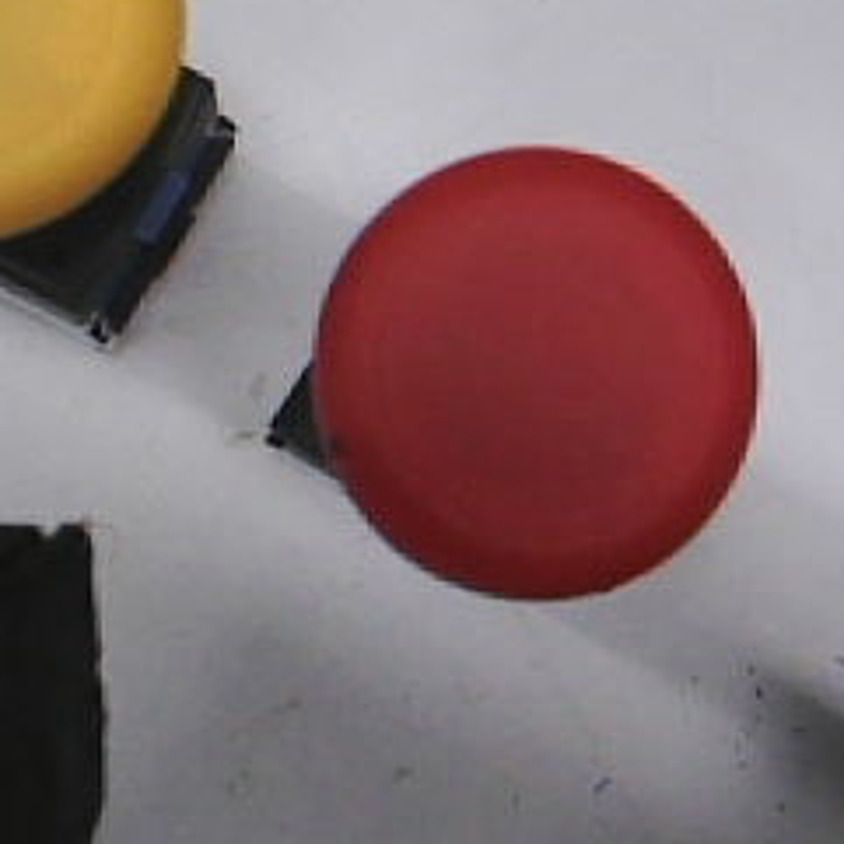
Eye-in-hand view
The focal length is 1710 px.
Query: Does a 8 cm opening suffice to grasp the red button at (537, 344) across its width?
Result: yes
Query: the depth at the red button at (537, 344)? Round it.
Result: 15 cm
